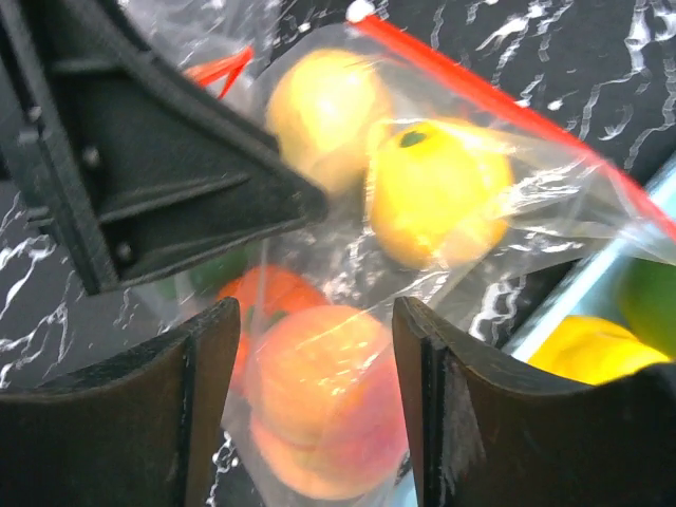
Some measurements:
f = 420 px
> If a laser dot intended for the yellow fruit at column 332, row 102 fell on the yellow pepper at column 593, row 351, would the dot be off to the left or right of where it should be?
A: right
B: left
A
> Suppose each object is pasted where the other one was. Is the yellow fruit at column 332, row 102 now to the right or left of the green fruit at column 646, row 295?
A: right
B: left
A
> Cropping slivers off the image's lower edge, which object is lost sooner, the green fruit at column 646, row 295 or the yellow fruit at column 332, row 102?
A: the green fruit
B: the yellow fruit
A
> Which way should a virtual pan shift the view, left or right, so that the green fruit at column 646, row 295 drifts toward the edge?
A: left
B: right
A
